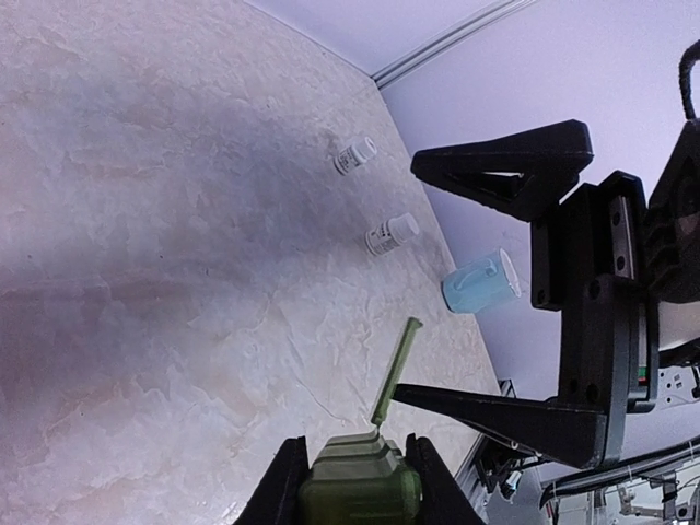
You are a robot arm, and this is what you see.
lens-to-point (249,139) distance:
36 cm
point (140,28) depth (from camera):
28 cm
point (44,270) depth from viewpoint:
16 cm
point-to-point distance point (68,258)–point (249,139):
22 cm
